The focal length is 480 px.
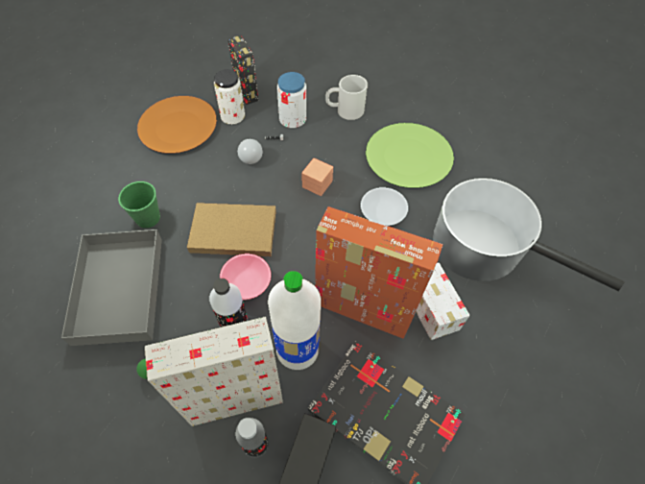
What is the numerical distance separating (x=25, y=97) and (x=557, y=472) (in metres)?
1.650

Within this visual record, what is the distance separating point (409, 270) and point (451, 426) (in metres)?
0.332

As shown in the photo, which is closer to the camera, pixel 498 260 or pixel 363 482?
pixel 363 482

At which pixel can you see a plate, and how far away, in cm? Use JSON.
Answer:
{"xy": [177, 124], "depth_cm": 134.7}

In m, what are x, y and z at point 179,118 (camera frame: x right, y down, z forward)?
(-0.411, -0.354, 1.359)

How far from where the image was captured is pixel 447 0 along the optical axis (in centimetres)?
167.5

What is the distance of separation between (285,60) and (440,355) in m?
1.003

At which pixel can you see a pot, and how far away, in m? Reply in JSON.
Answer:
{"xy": [496, 231], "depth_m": 1.175}

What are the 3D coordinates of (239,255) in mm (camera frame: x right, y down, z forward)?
(-189, 32, 1091)

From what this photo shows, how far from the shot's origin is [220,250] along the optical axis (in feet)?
3.646

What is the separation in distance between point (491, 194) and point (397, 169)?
241 mm

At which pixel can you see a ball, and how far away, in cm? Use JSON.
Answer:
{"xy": [250, 151], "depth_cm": 122.7}

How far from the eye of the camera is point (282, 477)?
2.719 feet

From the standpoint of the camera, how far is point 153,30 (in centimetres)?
158.4

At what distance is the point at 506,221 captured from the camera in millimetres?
1181

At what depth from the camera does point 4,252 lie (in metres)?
1.116

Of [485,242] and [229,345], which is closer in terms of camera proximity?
[229,345]

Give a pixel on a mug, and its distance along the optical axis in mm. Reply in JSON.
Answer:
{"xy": [348, 101], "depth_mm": 1316}

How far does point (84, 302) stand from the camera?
41.28 inches

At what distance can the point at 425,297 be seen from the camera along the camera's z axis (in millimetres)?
998

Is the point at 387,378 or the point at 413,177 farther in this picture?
the point at 413,177
